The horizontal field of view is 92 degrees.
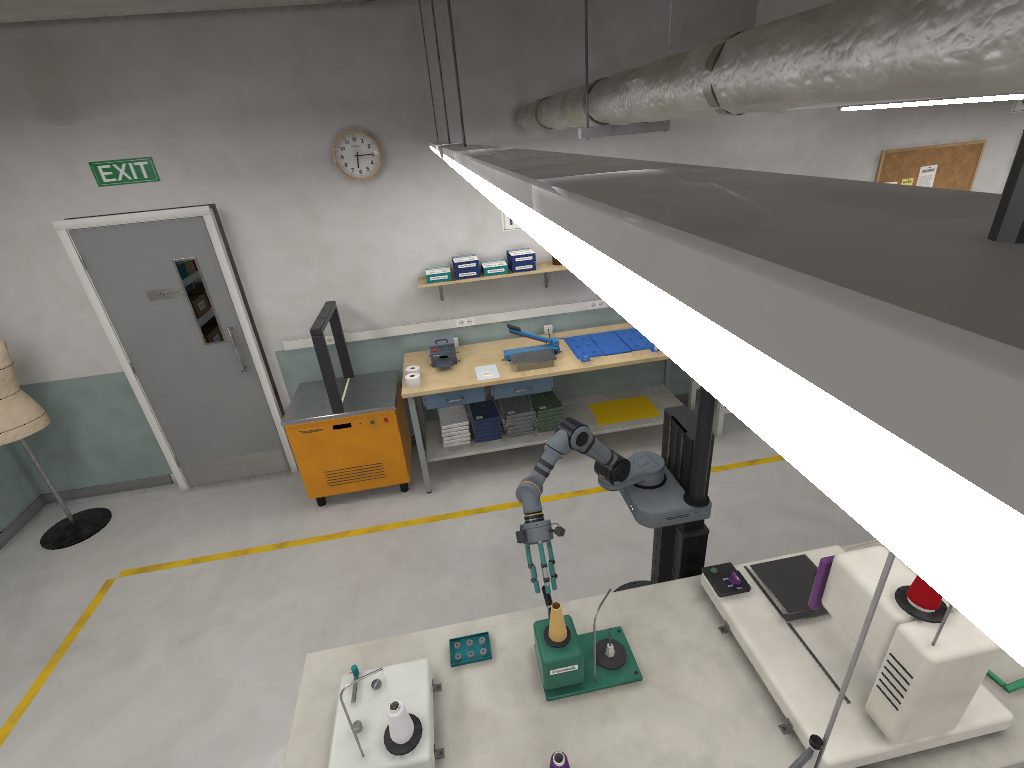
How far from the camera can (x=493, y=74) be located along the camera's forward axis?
3.158 metres

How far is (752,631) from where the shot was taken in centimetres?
149.3

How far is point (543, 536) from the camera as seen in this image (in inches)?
60.44

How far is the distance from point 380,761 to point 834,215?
1.556 m

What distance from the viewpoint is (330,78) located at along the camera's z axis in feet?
9.930

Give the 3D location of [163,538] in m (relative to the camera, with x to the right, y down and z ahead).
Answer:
(-2.412, 1.069, 3.447)

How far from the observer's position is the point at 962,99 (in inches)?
90.82

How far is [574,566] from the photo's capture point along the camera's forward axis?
2.936 m

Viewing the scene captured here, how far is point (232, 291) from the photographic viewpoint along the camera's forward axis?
3.353m

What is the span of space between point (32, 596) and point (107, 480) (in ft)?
3.410

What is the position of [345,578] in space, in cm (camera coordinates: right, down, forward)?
(-100.2, 117.0, 299.6)

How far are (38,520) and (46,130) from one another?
2.769 meters

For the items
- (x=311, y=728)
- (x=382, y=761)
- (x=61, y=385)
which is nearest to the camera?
(x=382, y=761)

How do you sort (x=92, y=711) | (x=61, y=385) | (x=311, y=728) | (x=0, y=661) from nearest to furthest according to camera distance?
(x=311, y=728)
(x=92, y=711)
(x=0, y=661)
(x=61, y=385)

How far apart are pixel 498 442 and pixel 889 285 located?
3687 mm

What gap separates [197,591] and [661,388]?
11.882 feet

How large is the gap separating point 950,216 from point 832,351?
0.061 meters

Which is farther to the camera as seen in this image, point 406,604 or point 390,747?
point 406,604

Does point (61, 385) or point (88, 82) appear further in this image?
point (61, 385)

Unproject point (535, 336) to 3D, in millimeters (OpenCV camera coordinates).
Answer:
(166, -336, 3528)

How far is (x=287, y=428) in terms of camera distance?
3269 millimetres

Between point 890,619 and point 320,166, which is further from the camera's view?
point 320,166

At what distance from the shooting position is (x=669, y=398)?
4.097 metres
